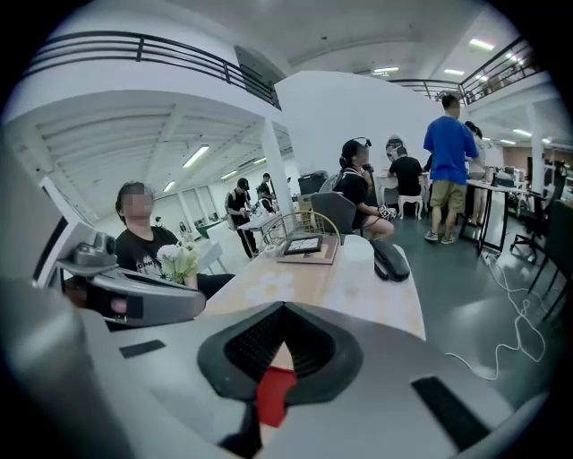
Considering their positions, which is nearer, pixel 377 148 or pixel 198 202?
pixel 377 148

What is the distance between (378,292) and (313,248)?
26.5 centimetres

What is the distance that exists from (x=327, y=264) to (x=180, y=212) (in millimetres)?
5893

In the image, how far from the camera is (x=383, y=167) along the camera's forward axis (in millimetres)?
2245

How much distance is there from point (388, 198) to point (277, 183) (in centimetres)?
227.8

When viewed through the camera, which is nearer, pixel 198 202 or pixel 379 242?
pixel 379 242

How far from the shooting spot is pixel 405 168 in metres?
1.750

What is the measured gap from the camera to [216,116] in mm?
1774

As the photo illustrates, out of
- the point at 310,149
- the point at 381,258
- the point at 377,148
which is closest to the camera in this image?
the point at 381,258

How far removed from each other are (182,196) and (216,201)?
1345mm

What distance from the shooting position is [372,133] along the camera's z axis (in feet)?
6.854

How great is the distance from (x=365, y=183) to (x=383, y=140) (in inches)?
84.06

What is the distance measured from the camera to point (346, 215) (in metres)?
1.066

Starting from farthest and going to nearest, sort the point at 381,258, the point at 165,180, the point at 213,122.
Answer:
the point at 165,180 > the point at 213,122 > the point at 381,258

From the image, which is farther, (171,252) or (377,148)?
(377,148)

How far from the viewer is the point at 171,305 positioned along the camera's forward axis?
3.21 inches

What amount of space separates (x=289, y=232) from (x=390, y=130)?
9.776 feet

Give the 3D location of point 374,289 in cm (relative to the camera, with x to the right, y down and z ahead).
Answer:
(22.9, 14.7, 30.2)

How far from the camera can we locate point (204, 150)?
2.331m

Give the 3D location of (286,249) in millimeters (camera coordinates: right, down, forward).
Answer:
(-5, 70, 558)

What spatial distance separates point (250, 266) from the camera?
58.7 cm

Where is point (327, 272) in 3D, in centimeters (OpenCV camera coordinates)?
(13.0, 13.0, 42.0)

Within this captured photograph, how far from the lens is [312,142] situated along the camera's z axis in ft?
8.559
